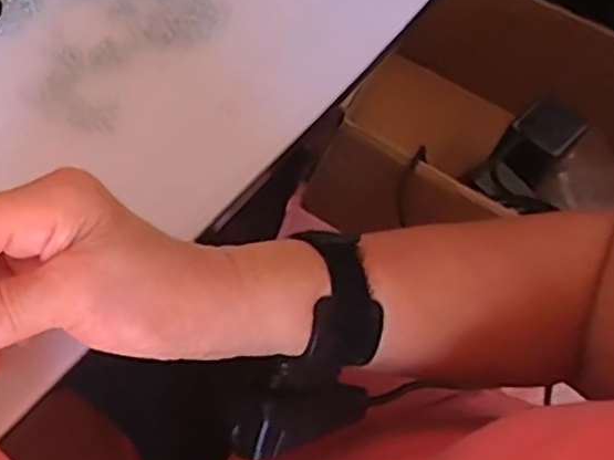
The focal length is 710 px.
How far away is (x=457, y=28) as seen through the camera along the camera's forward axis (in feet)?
2.44

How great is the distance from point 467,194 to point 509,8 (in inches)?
8.55

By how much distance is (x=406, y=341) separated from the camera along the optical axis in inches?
13.43

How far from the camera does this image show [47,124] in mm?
361

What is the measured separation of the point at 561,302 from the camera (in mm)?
342

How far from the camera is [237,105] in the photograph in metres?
0.39

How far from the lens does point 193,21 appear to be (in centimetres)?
40.1

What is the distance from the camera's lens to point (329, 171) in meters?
0.62

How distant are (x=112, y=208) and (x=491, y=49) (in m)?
0.57

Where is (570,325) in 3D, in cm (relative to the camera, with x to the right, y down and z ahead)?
(11.4, 4.1, 35.2)

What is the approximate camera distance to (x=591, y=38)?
68.0 centimetres

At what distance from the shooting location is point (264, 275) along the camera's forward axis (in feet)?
0.98

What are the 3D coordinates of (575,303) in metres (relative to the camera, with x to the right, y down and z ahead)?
(0.113, 0.031, 0.343)

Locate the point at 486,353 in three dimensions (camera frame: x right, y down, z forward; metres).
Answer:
(0.078, 0.055, 0.353)

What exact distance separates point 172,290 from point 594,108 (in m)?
0.57

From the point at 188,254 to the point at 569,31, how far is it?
52.4 centimetres
